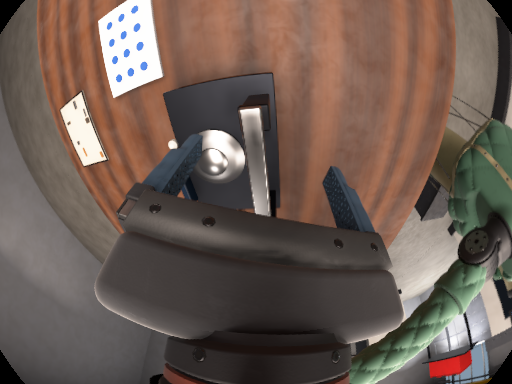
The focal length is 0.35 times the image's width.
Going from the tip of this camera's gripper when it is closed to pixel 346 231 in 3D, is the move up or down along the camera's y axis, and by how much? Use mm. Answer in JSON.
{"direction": "down", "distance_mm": 45}

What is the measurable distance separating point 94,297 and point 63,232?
1.97 m

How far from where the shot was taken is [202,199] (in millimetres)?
318

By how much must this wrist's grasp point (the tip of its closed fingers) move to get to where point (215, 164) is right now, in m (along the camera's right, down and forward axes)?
(-0.065, -0.010, 0.094)

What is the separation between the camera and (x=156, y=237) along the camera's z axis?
0.05 m

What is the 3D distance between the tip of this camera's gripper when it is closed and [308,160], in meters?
0.18

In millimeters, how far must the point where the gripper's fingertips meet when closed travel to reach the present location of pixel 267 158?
109

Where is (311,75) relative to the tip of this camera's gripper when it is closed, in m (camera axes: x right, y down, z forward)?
(0.070, -0.138, 0.063)

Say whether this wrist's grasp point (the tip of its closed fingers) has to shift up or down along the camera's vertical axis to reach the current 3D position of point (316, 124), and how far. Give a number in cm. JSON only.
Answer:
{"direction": "up", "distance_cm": 7.9}

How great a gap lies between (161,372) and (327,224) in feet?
25.56

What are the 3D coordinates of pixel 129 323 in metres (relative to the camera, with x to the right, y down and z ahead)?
(-4.202, 4.368, 3.831)

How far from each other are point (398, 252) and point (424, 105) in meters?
2.78

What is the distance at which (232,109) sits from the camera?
214mm

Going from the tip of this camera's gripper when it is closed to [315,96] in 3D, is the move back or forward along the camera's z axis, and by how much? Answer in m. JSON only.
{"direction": "forward", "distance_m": 0.083}

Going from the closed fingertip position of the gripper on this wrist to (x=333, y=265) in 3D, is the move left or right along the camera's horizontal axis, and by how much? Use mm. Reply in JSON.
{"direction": "right", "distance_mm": 18}

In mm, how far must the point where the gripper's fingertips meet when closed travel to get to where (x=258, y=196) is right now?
35

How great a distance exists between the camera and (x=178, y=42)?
18.5 cm

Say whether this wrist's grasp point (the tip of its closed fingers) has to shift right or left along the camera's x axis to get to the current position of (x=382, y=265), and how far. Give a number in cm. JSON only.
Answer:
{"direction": "right", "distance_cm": 4.5}

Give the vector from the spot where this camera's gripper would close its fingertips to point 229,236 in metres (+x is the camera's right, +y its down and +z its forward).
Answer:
(-0.018, 0.042, -0.092)

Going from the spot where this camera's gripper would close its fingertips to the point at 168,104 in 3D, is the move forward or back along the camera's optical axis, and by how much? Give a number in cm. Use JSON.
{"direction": "forward", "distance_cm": 6.0}
